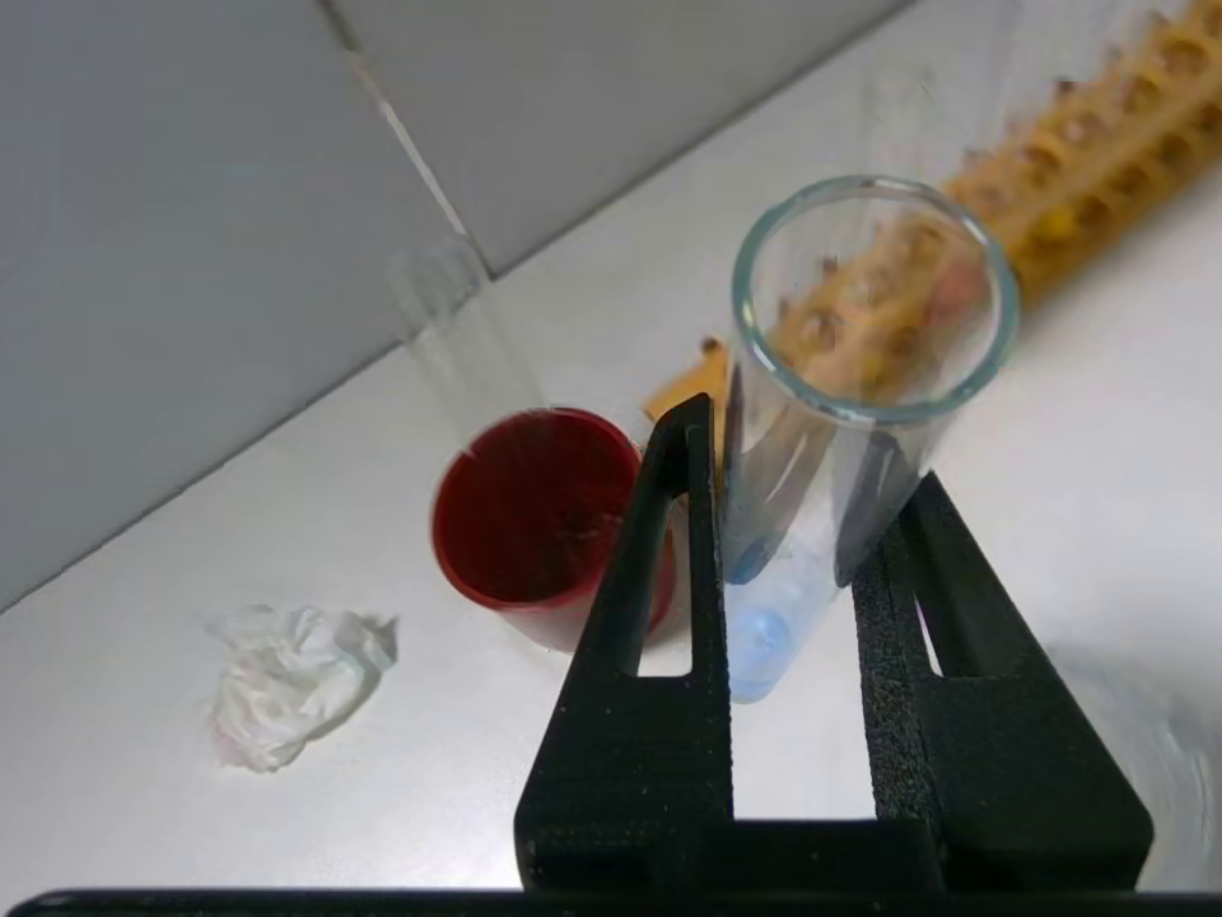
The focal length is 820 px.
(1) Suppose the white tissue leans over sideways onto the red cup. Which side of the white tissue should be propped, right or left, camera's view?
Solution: right
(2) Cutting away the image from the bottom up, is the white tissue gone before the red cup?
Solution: yes
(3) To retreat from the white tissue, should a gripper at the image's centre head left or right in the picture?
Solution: right
